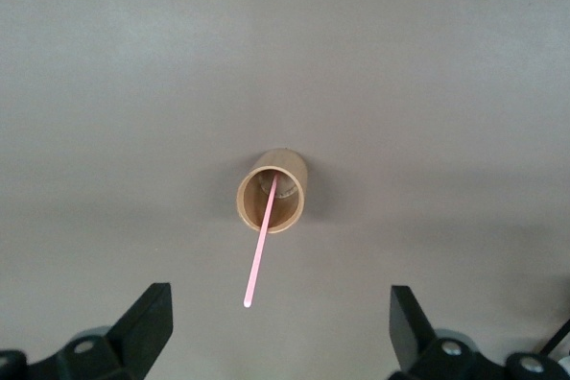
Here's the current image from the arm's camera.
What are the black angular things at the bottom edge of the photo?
Gripper fingers

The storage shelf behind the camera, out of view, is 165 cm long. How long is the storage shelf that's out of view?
The storage shelf is 165 cm long.

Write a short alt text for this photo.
A tan cup with a thin pink stick in it sits on a plain grey surface, with two black gripper fingers at the bottom edge.

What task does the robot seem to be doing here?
It seems to be putting a pink stick into a tan cup or taking it out.

Report the distance the tan-orange cup at 289,163 lies ahead of the fingertips along the gripper's heading.
Counting only the direction the gripper points, the tan-orange cup at 289,163 is ahead of the jaw tips by 30.5 cm.

